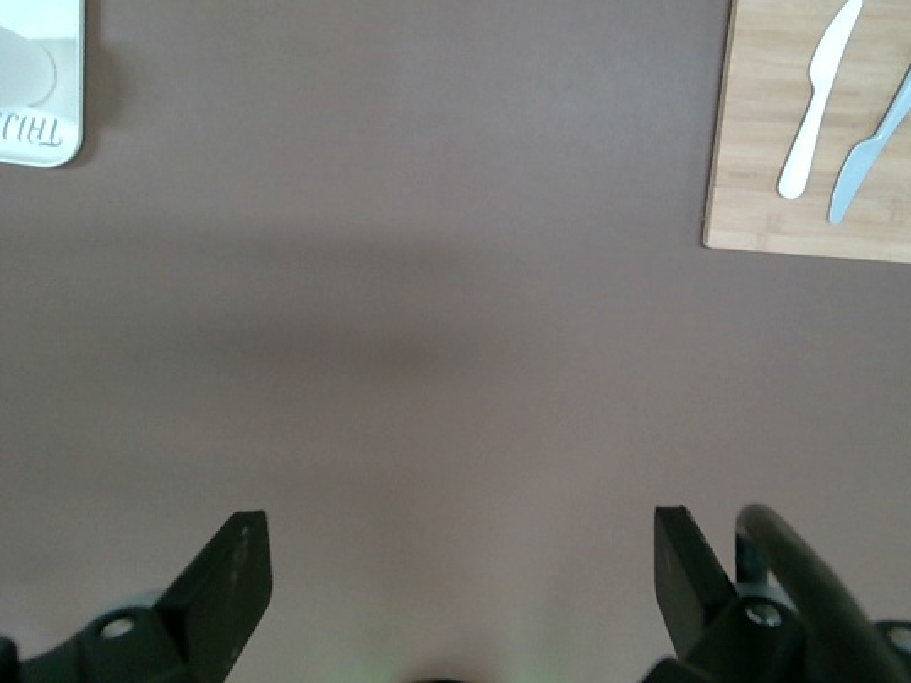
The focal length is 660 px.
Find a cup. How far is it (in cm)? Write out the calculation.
Location: (5, 70)
Edges: (7, 29), (7, 105)
Apparent size = 105 - 29 = 76 px
True size ~ 6.2 cm
Depth = focal length * true size / apparent size = 660 * 6.2 / 76 = 53.8 cm
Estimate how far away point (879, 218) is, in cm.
58.4
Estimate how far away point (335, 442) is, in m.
0.635
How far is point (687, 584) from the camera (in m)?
0.119
